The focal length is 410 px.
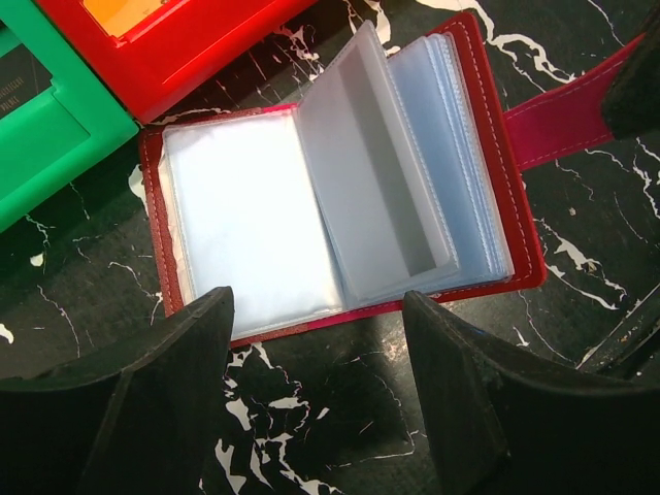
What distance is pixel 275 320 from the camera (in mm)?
169

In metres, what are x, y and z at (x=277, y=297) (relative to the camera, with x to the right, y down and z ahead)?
(-0.019, 0.020, 0.170)

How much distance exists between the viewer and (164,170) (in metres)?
0.180

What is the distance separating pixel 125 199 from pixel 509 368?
0.169 metres

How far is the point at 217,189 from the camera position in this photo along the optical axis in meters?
0.178

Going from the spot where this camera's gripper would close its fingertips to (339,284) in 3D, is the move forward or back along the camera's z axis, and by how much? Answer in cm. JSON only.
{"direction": "forward", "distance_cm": 2.4}

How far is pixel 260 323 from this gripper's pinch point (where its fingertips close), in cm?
3.3

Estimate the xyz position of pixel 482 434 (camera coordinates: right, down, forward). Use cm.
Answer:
(3.1, 3.5, 7.7)

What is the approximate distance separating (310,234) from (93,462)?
0.413ft

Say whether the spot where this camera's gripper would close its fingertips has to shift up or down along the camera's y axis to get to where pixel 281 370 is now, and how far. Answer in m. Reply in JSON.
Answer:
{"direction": "down", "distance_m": 0.034}

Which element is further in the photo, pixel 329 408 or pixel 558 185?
pixel 558 185

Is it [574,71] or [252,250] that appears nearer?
[252,250]

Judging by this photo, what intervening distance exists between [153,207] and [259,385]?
9.1 cm

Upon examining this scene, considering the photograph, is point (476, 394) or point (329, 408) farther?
point (329, 408)

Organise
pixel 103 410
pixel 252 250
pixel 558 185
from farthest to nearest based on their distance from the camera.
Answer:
pixel 558 185 > pixel 252 250 > pixel 103 410

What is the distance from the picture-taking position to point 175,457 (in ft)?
0.298

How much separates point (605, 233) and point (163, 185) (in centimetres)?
21.0

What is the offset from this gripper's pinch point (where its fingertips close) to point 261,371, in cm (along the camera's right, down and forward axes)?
(-2.5, 3.4, 2.6)

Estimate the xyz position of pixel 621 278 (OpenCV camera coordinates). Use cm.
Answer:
(14.3, 1.3, 19.1)

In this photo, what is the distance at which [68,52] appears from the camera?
0.433 ft

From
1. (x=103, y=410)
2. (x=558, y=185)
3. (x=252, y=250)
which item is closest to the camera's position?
(x=103, y=410)

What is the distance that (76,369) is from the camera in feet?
0.242

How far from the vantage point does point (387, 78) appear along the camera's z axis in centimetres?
13.3

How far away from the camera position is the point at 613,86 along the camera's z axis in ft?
0.333

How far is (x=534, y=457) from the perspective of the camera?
61mm

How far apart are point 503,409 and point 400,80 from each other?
0.403 feet

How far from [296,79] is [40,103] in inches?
4.19
